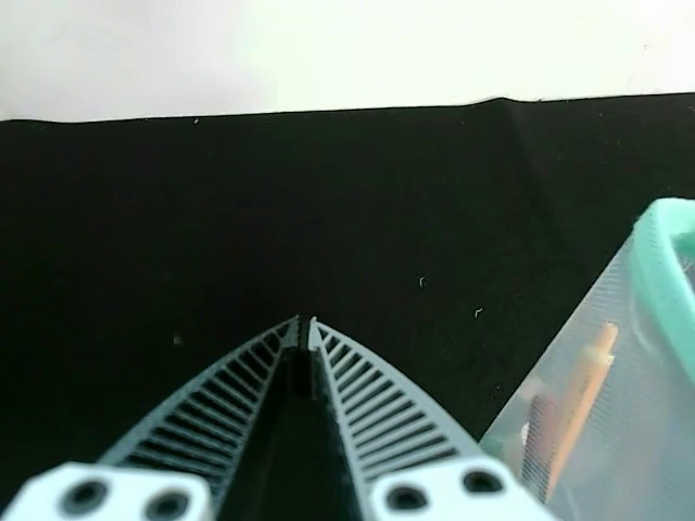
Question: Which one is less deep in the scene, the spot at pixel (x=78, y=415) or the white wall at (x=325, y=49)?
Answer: the spot at pixel (x=78, y=415)

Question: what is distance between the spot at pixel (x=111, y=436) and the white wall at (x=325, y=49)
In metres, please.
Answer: 0.32 metres

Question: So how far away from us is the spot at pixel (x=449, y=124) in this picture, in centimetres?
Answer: 40 centimetres

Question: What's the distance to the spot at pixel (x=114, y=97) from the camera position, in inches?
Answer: 14 inches

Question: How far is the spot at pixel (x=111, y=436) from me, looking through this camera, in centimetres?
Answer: 27 centimetres

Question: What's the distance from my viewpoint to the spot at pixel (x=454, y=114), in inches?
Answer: 16 inches

